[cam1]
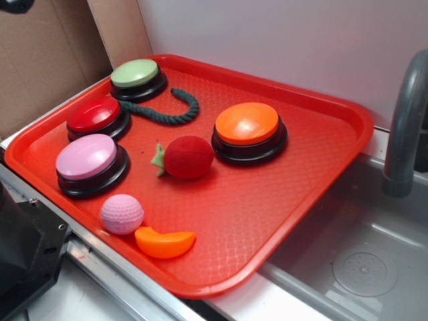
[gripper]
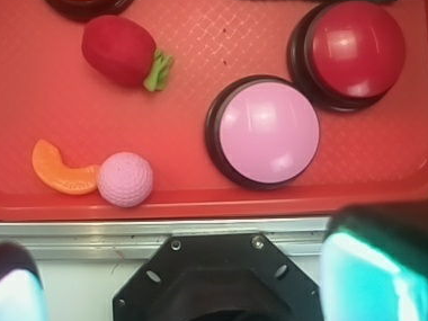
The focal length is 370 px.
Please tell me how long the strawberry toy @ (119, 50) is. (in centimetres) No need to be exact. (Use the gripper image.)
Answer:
About 7 cm.
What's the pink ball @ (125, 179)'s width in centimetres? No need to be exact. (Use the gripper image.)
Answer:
About 4 cm.
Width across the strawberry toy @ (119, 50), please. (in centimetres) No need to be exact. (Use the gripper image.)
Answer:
About 4 cm.
